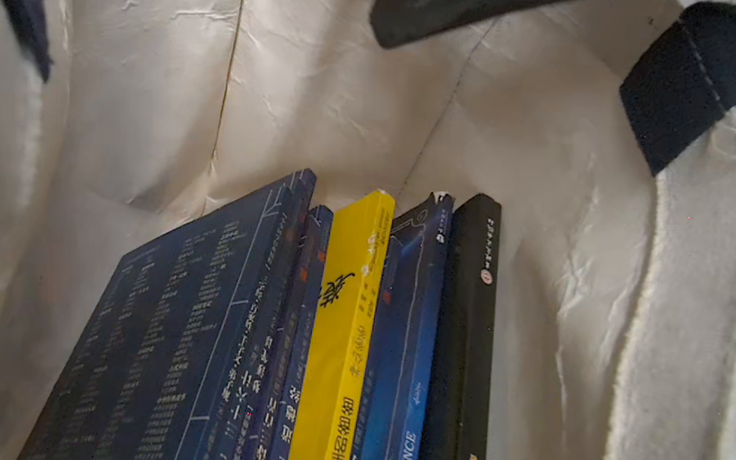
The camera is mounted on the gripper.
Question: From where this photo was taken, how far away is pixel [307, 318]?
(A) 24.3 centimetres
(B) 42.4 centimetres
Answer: A

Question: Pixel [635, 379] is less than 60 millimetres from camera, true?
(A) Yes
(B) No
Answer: B

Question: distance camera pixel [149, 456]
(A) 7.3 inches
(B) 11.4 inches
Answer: A

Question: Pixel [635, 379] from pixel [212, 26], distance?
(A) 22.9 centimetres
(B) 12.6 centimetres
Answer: A

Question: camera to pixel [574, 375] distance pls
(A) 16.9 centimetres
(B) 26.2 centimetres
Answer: A

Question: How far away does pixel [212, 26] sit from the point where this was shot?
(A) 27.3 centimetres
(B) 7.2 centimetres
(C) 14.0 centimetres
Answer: A

